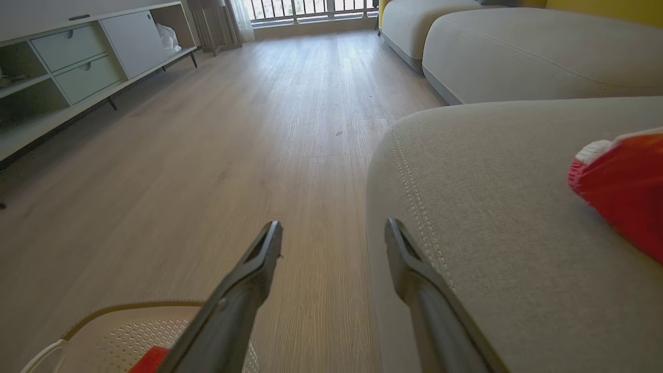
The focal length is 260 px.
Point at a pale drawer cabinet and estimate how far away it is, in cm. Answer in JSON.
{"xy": [82, 56], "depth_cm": 122.0}
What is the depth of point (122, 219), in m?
0.799
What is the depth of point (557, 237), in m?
0.179
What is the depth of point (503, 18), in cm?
90.9
